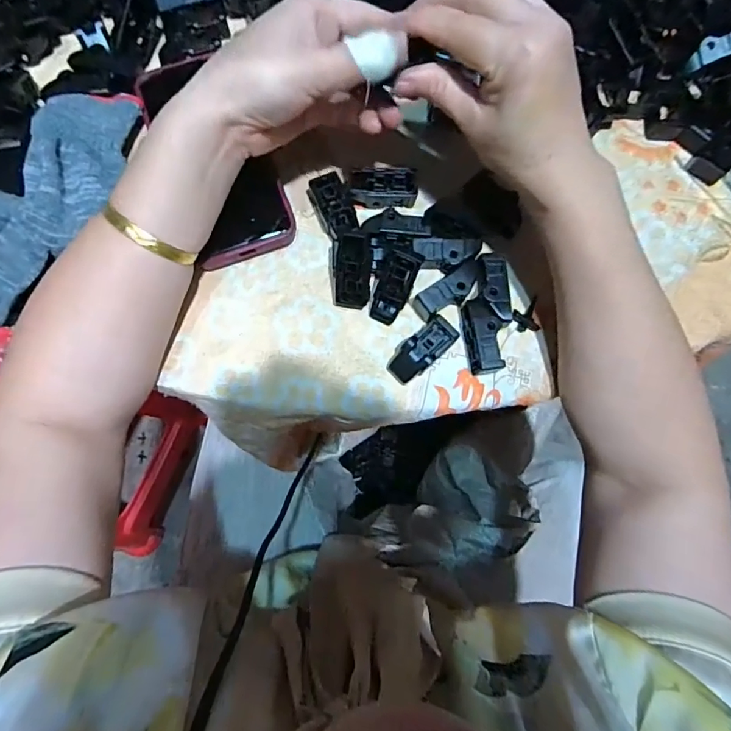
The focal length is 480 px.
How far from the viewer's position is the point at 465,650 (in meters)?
0.310

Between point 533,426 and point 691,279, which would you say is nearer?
point 691,279

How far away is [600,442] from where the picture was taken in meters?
0.305

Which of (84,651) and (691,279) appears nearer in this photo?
(84,651)

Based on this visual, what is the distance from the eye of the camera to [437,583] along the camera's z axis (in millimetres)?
554

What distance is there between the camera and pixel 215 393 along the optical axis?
32.3cm

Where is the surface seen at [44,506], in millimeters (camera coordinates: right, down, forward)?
(-160, 70, 236)

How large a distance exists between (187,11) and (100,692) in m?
0.442

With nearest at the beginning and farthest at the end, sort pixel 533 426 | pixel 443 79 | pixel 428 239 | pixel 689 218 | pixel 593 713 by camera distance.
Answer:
pixel 593 713 → pixel 443 79 → pixel 428 239 → pixel 689 218 → pixel 533 426

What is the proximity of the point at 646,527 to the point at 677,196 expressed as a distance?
0.812ft

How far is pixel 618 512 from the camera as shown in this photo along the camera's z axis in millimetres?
295

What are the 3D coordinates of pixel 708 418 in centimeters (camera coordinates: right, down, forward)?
(20.7, 3.2, 29.4)

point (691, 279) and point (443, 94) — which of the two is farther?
point (691, 279)

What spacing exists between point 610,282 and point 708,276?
0.442 ft

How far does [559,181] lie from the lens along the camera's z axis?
0.264 meters

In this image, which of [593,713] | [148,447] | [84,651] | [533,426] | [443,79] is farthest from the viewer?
[148,447]

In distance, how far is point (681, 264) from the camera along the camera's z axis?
359 mm

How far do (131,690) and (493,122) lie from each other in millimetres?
321

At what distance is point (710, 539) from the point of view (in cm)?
28.0

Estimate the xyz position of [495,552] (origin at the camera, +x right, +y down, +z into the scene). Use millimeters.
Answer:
(145, 211, 540)

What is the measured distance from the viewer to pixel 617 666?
23.0 cm

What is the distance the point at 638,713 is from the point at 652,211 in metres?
0.324

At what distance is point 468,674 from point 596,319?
229 millimetres
